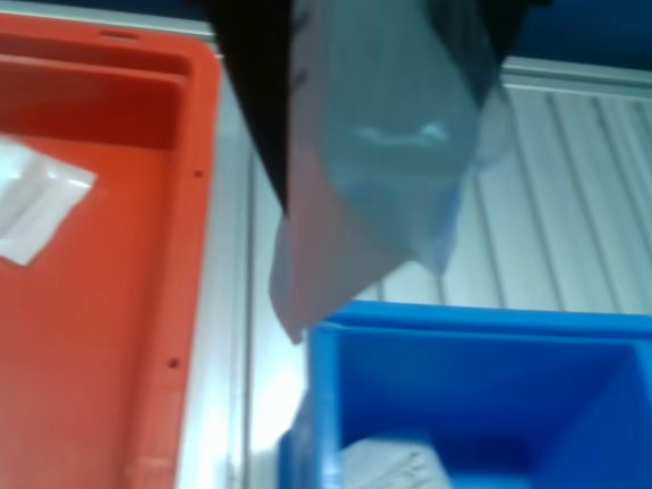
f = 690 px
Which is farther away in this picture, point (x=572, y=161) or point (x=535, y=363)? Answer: point (x=572, y=161)
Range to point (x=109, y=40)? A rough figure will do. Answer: 389 mm
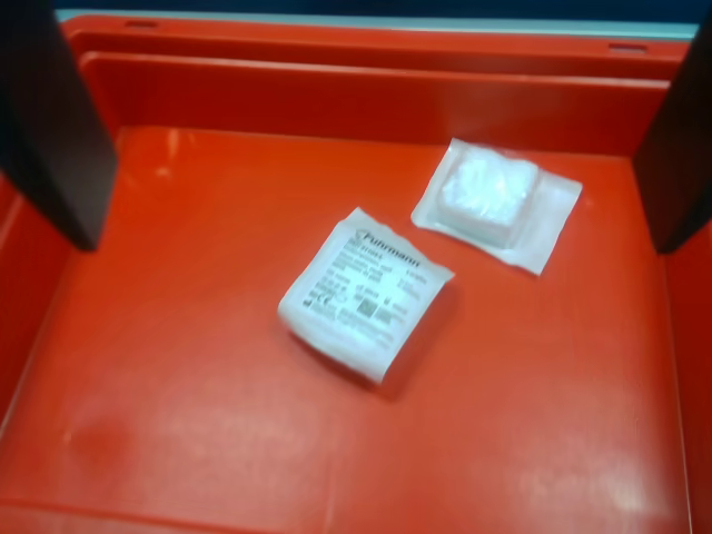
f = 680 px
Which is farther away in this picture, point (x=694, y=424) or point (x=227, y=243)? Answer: point (x=227, y=243)
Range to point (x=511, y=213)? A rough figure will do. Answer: 395 mm
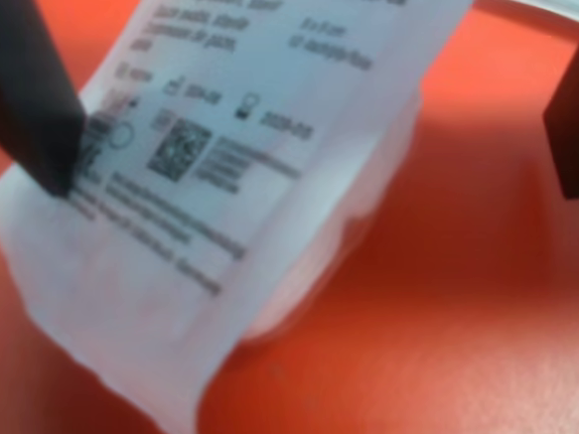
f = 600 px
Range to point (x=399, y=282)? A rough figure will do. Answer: 103 mm
